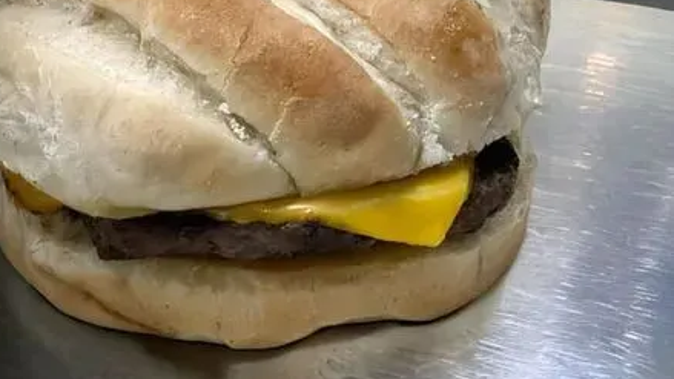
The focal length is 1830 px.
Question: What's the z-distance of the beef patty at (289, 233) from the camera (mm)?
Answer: 353 mm

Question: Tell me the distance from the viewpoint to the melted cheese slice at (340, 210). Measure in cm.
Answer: 35.1 cm

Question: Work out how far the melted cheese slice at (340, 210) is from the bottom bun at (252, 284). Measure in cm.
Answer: 2.6 cm

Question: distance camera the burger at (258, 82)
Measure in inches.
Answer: 13.7 in

